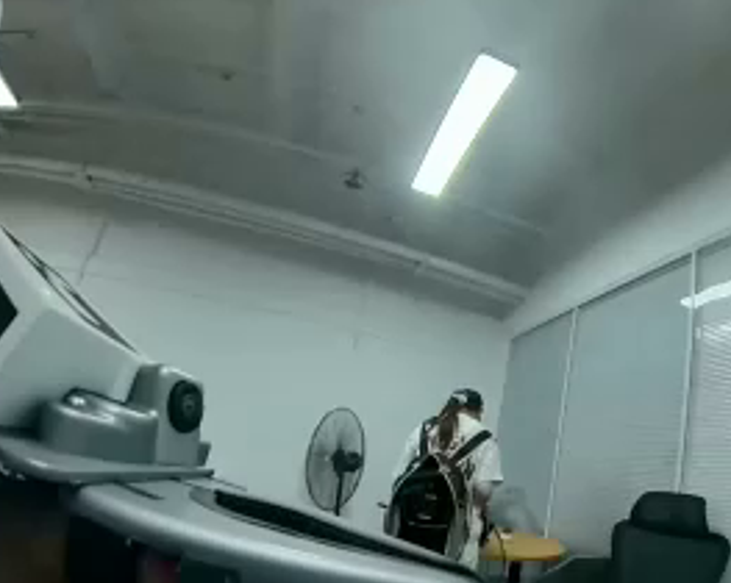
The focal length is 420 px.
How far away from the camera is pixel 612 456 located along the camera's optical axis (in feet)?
5.518

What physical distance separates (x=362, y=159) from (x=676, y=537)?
3.352 meters

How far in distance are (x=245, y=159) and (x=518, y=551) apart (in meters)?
3.520

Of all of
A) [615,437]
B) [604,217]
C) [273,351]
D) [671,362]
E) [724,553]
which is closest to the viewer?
[724,553]

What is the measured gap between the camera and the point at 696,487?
44.57 inches

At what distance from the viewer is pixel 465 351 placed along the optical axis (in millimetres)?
3342

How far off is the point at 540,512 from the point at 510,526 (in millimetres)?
426

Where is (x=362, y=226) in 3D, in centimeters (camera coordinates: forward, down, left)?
(364.7, -52.4, 3.1)

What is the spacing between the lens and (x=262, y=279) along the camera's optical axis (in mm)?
3494

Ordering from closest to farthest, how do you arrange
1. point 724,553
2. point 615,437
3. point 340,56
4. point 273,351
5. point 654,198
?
point 724,553 → point 615,437 → point 654,198 → point 340,56 → point 273,351

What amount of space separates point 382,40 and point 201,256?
78.08 inches

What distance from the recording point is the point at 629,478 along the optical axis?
1516 mm

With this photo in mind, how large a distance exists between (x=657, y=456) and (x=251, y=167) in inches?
145.32

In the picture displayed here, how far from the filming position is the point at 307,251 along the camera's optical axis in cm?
357.3

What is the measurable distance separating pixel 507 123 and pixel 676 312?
5.699ft

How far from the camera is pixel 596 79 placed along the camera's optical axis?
86.07 inches

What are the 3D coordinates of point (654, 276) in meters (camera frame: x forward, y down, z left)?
(1.829, -0.157, -1.423)

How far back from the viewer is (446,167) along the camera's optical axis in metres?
2.431

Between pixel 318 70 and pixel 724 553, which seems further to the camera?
pixel 318 70

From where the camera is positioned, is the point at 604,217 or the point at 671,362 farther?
the point at 604,217

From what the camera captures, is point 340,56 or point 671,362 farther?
point 340,56

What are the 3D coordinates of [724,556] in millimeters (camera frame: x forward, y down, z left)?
(837, 858, -1130)

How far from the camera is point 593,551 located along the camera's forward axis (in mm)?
1583
